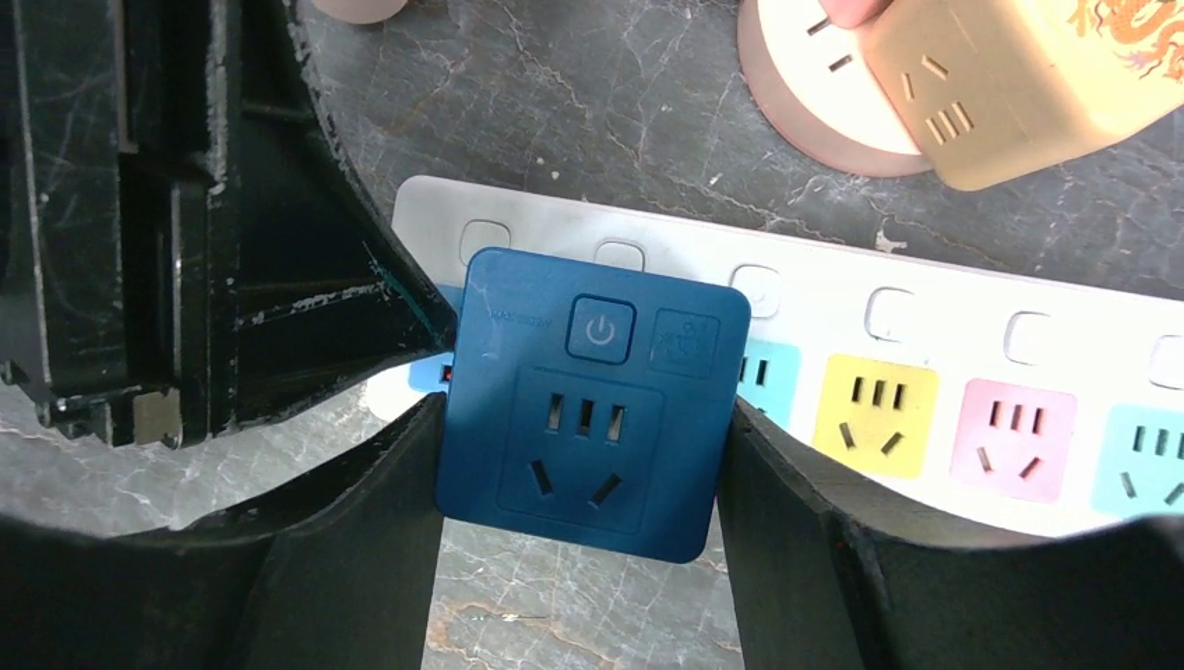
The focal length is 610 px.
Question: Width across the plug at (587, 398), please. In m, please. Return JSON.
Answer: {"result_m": 0.057}

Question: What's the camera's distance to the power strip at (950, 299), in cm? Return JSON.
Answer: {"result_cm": 17.9}

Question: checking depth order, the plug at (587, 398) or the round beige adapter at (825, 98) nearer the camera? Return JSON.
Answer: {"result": "plug"}

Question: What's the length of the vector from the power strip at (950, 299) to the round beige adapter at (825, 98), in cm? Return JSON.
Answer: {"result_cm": 7.1}

